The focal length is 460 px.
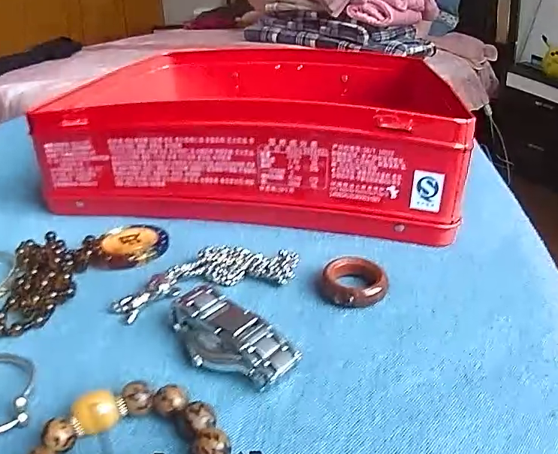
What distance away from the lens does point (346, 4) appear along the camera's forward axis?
51.70 inches

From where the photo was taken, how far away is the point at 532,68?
5.853ft

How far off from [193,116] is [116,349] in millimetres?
120

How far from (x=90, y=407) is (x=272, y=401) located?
0.059 meters

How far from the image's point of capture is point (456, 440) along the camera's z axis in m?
0.129

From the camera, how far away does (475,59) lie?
1884mm

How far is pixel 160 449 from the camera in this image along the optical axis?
12.3 centimetres

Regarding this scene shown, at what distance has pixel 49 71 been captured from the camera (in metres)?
1.310

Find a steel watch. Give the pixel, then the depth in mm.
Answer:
(236, 337), 150 mm

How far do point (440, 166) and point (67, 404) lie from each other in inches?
7.48

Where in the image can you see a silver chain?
(221, 273)

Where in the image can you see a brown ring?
[354, 282]

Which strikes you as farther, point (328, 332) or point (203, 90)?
point (203, 90)

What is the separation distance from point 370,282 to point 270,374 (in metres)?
0.075

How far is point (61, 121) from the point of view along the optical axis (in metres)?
0.234

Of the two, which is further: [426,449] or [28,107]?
[28,107]

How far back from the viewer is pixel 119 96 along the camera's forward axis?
13.77 inches

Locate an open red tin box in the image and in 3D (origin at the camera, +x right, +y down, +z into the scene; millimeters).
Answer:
[251,175], at (-13, -26, 234)

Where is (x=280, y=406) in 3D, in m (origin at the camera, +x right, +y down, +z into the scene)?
(0.001, 0.057, 0.141)

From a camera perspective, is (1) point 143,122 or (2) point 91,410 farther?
(1) point 143,122

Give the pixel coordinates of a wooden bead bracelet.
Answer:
(123,438)

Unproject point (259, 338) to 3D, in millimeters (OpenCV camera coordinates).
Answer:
(-6, 37, 151)
